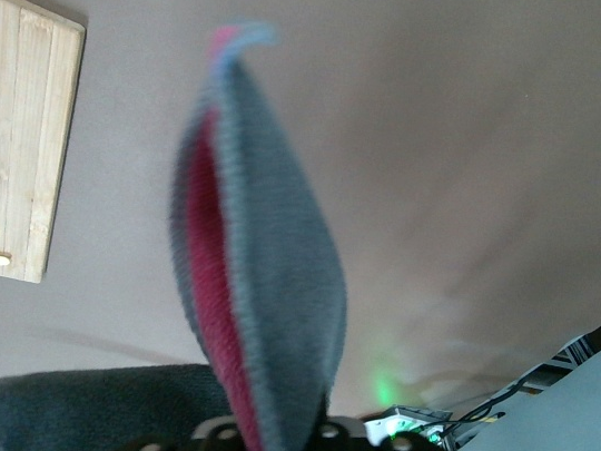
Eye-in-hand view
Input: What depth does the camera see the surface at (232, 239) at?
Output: About 5.6 in
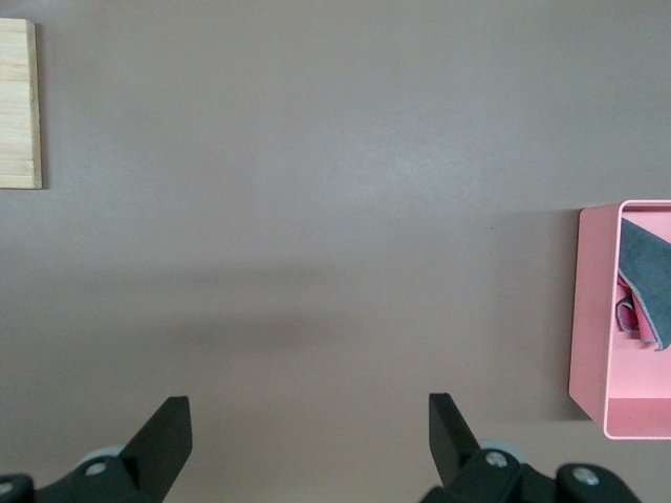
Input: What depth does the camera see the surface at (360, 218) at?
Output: About 24.1 in
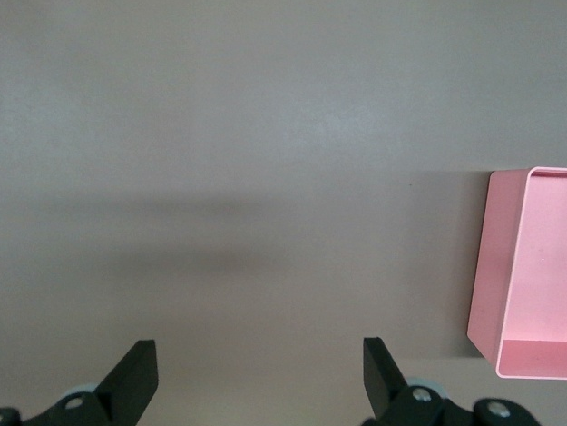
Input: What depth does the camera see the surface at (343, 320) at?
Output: About 24.0 in
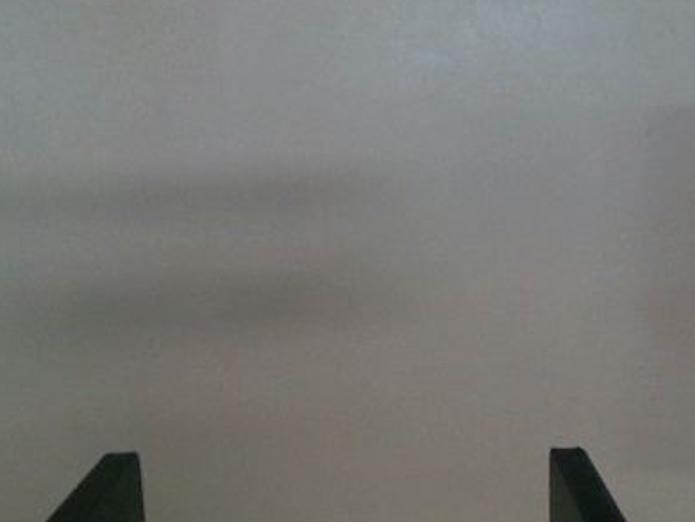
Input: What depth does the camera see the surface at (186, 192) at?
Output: About 23.0 in
